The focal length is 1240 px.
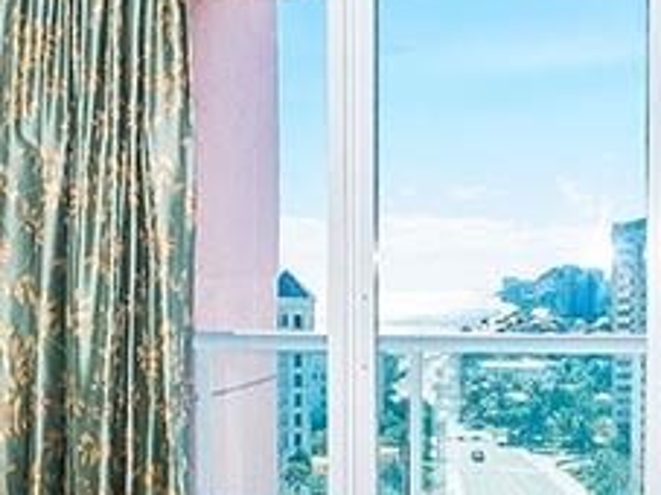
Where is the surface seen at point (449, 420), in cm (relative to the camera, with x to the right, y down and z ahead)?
(41, 60, 434)

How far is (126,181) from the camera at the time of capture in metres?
3.75

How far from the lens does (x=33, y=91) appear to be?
384 cm

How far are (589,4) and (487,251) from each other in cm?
84

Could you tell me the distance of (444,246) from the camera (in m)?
4.08

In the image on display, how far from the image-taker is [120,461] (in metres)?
3.72

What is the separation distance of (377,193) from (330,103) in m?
0.32

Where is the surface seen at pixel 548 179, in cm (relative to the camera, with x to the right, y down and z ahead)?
(69, -21, 409)

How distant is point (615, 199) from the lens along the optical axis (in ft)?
13.0

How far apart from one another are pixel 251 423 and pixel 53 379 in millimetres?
801

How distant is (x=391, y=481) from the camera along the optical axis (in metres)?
4.28

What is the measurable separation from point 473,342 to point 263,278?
73cm

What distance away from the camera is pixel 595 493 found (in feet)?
13.7

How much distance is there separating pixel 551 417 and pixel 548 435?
65mm

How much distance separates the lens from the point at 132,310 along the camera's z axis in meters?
3.75

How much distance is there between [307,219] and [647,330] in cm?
109

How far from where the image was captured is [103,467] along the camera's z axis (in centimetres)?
368

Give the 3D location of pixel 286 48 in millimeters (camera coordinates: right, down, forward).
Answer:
(-148, -648, 4105)
